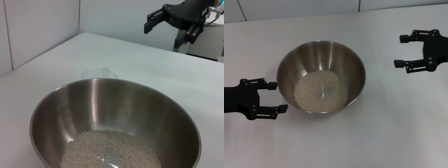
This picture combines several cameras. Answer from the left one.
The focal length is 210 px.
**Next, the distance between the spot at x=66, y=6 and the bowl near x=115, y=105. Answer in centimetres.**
47.0 cm

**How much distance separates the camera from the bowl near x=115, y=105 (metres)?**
0.385 m

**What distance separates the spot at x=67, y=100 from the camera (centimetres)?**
34.5 cm

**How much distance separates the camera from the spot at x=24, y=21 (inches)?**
21.0 in

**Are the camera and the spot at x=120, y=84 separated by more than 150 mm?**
yes

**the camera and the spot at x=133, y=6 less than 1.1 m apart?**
yes

